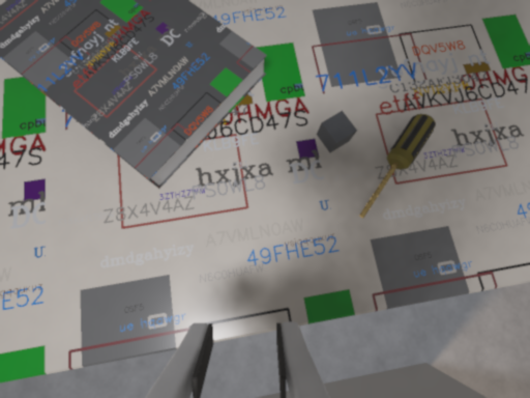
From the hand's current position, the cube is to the right.
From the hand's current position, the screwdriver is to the right.
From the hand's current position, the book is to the left.
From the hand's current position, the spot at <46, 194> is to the left.
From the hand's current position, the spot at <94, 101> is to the left.
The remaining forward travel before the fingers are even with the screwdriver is 12cm.
